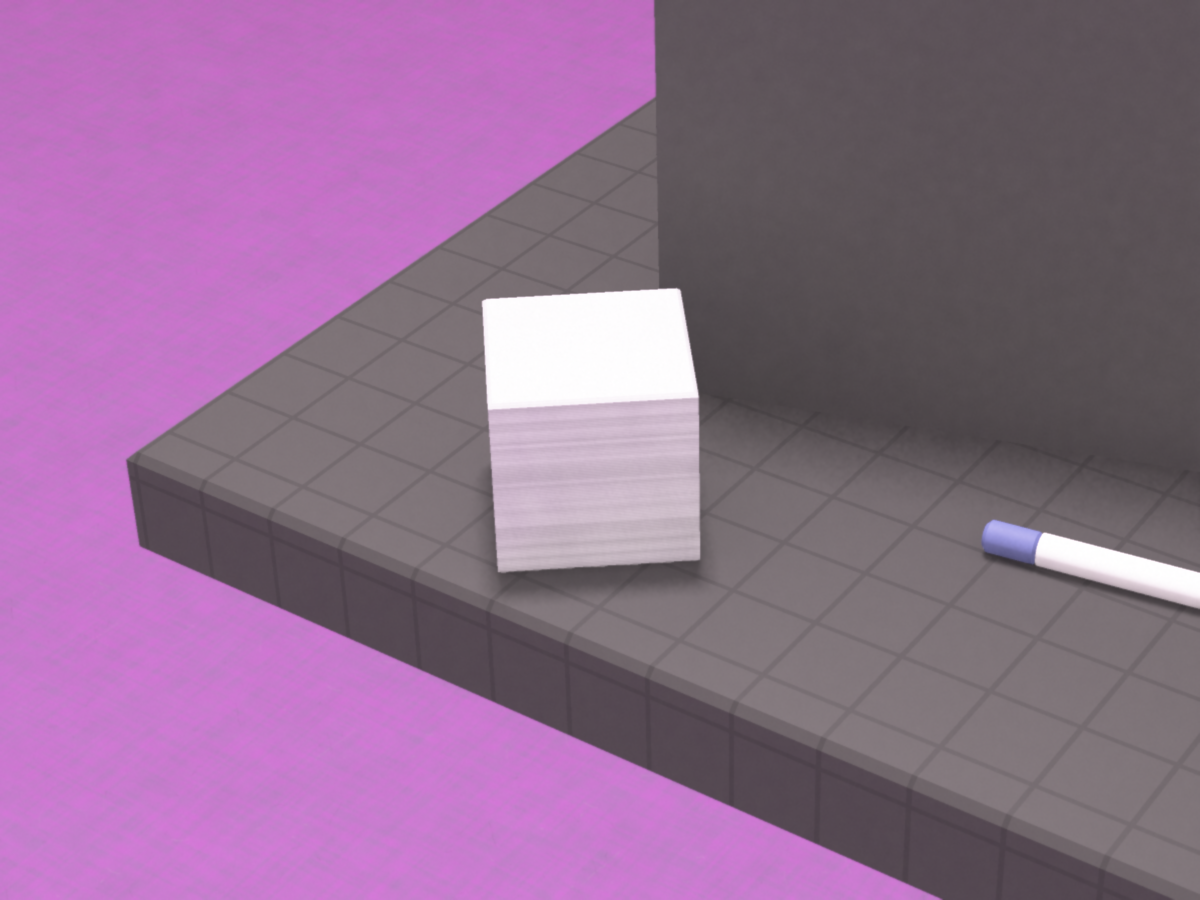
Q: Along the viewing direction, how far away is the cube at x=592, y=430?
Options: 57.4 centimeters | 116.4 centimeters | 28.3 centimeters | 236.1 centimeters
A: 57.4 centimeters
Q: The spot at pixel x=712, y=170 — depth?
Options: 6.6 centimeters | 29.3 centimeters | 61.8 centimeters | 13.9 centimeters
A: 61.8 centimeters
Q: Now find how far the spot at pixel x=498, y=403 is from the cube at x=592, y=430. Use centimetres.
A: 2.1 centimeters.
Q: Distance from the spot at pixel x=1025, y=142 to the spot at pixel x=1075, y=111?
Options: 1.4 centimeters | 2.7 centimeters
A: 1.4 centimeters
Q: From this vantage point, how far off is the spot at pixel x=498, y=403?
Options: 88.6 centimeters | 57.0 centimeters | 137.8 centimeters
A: 57.0 centimeters
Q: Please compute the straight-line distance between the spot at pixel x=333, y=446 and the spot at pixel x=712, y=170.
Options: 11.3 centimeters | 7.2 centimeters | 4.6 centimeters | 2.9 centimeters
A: 11.3 centimeters
